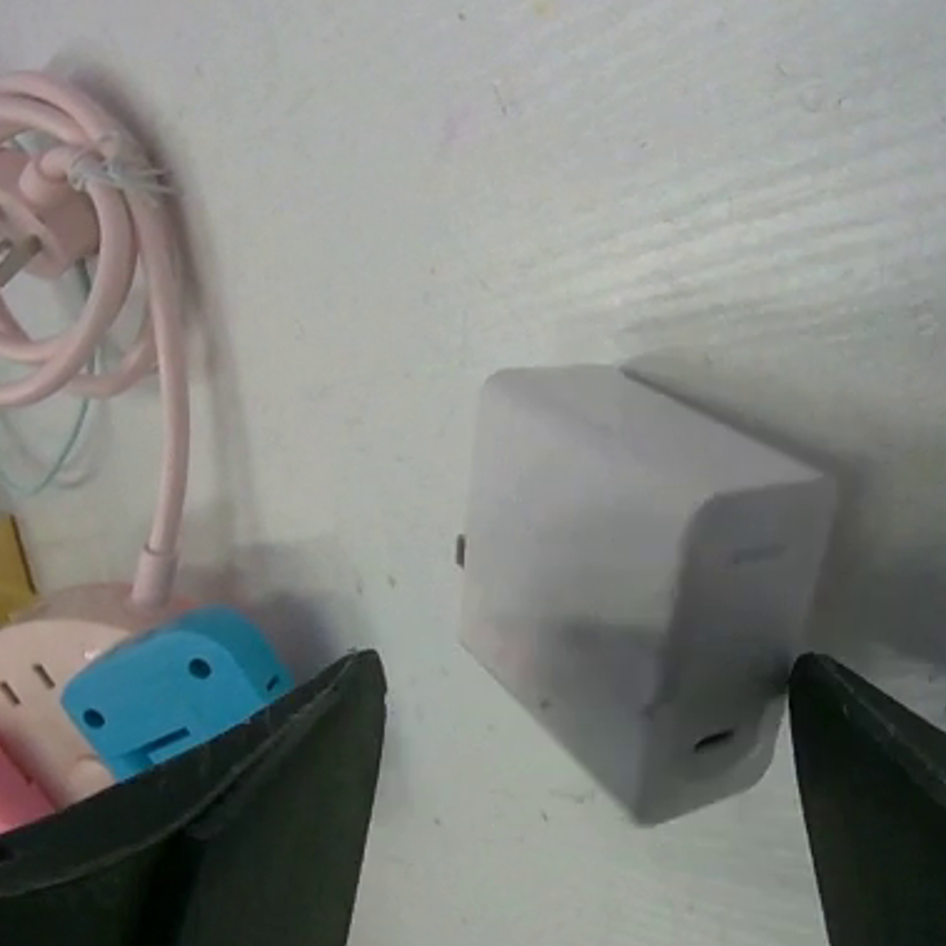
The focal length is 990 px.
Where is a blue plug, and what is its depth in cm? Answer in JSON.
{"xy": [205, 670], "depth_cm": 25.1}
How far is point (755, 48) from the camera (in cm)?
14.1
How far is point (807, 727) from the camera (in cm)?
13.6
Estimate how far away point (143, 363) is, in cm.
27.9
